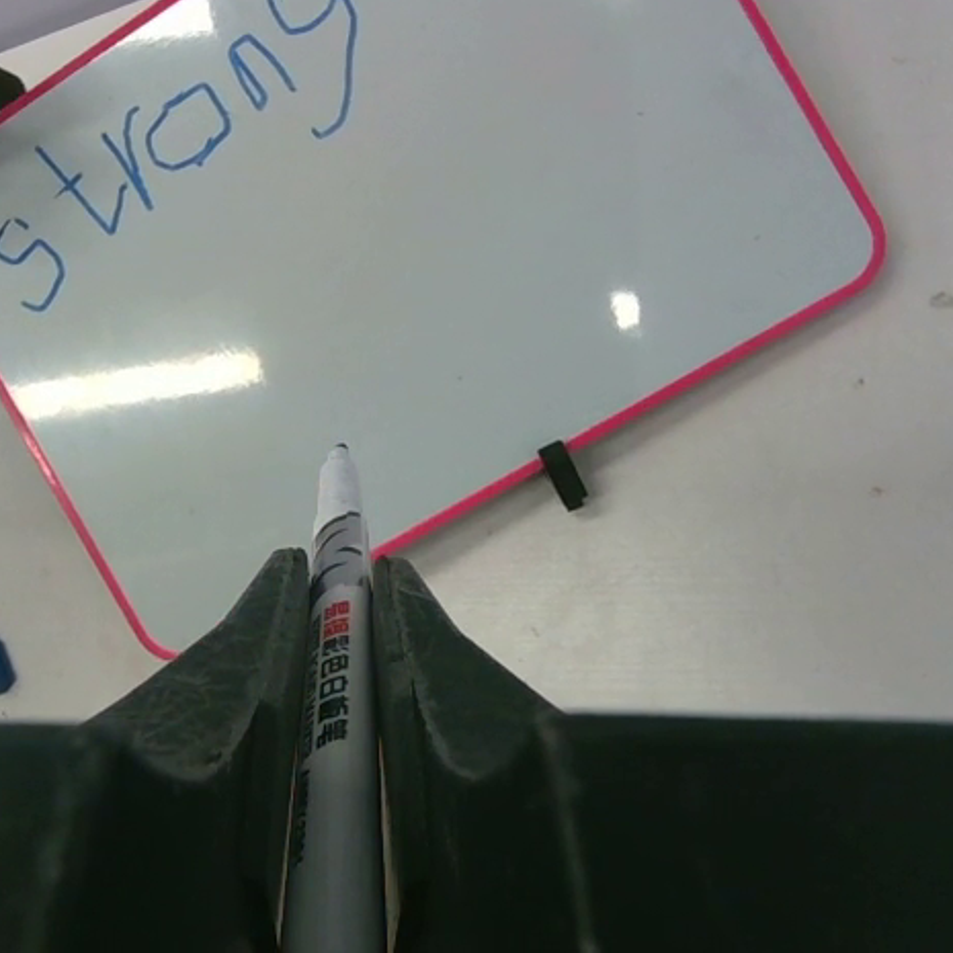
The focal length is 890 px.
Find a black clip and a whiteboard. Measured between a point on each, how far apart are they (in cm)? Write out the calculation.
Black clip: pixel (558, 462), depth ≈ 43.3 cm
Whiteboard: pixel (402, 210), depth ≈ 43.7 cm
Gap across the image ≈ 14.5 cm
Depth gap = 43.7 - 43.3 = 0.4 cm
Straight-line distance = sqrt(gap across the image^2 + depth gap^2) = sqrt(14.5^2 + 0.4^2) = 14.5 cm
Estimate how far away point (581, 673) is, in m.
0.431
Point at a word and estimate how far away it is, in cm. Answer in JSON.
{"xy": [197, 103], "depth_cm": 44.5}
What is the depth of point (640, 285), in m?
0.426
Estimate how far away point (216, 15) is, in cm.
44.0
